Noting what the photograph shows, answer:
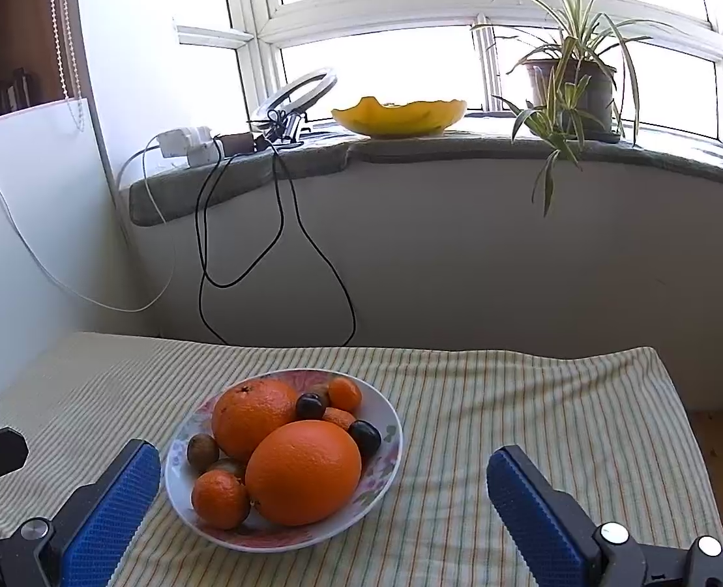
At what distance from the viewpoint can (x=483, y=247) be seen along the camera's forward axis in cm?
53.4

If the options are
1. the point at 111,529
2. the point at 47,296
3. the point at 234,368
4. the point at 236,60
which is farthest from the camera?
the point at 236,60

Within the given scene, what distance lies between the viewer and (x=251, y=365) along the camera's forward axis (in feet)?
1.379

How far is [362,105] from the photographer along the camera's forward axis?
1.567ft

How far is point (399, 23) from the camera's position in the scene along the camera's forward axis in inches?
40.64

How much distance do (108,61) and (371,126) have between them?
55.3cm

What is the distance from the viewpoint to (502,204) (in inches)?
19.70

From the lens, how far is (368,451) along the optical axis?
0.263 m

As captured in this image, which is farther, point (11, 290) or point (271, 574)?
point (11, 290)

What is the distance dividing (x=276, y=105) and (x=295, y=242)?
0.604 metres

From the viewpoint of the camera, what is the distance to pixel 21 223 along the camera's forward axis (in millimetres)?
452

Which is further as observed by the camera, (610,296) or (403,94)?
(403,94)

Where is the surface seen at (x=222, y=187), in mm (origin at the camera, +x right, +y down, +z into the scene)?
(-207, -165, 574)

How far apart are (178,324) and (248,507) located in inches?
23.43

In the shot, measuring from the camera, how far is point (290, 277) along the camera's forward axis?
62.5 centimetres

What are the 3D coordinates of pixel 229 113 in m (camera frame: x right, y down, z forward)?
(-0.393, -0.572, 1.117)

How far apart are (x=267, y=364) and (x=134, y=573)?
25.9 centimetres

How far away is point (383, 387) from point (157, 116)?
75.9cm

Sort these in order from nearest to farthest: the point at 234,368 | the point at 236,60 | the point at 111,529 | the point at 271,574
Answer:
the point at 111,529, the point at 271,574, the point at 234,368, the point at 236,60

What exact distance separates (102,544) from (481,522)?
23.3cm

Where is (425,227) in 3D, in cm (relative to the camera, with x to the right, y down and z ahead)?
(8.7, -9.0, 54.1)

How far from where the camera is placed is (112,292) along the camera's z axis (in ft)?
2.144

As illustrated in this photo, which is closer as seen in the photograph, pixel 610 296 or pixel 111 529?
pixel 111 529
